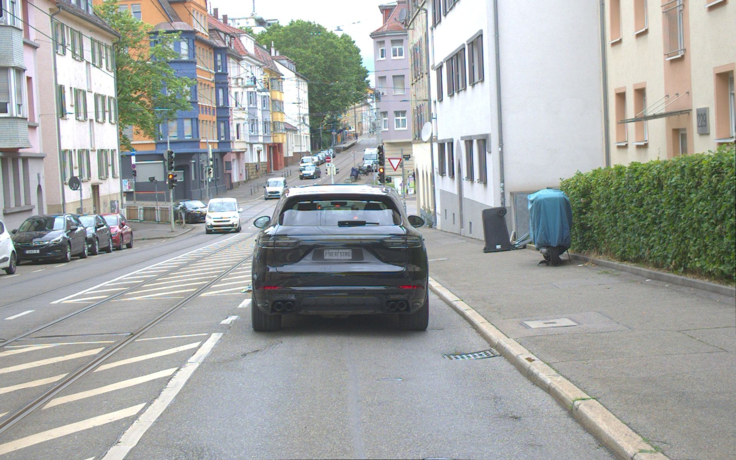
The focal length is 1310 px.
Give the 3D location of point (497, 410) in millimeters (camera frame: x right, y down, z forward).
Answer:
(951, 1321, 9451)

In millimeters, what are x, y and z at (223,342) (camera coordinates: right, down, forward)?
(-1498, 1234, 13864)

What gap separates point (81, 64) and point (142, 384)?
52664 millimetres

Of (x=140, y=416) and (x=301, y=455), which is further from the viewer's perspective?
(x=140, y=416)

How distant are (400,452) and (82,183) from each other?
2132 inches

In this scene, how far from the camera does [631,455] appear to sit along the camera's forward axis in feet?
23.9

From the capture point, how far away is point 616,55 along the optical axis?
1351 inches

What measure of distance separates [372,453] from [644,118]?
25392mm

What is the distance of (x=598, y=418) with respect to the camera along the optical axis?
8.35 m

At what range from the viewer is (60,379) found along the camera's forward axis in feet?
38.5

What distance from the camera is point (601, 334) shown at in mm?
12978

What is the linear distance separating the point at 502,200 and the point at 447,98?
55.6 ft

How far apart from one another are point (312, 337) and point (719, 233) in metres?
5.38

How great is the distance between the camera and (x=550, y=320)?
14692 millimetres

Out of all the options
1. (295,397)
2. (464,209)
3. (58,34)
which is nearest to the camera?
(295,397)

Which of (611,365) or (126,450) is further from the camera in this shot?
(611,365)

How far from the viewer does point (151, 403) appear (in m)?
9.93

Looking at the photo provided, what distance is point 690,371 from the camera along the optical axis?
32.8ft

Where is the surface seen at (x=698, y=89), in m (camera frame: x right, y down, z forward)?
(6.75, -2.73, 26.62)

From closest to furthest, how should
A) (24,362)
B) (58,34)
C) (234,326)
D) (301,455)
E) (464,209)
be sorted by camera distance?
(301,455), (24,362), (234,326), (464,209), (58,34)

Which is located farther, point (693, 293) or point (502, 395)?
point (693, 293)

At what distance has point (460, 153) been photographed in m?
48.9

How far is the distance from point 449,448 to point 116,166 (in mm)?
63599
